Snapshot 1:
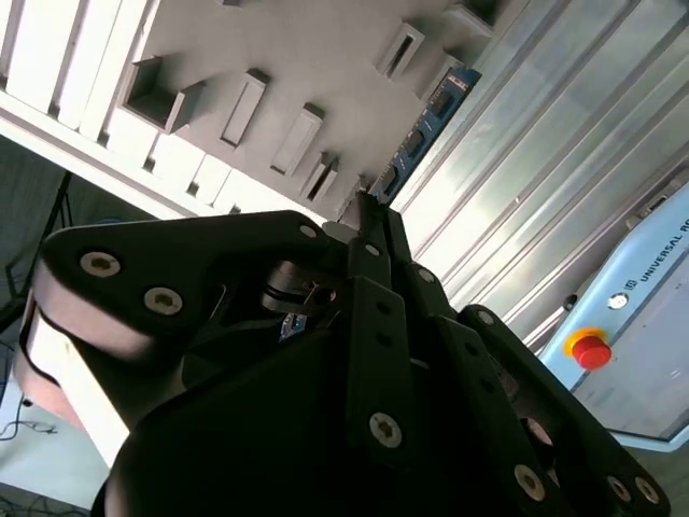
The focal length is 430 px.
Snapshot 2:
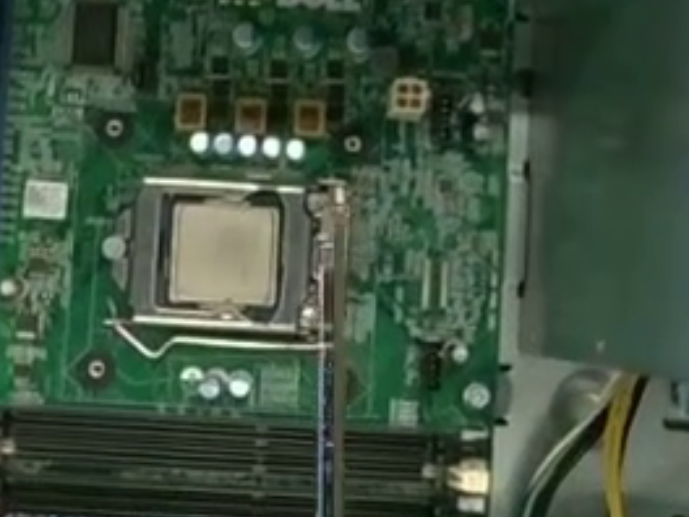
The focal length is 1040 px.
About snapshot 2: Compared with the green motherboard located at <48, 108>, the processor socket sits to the right in the photo.
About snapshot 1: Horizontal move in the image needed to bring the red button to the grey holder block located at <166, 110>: left.
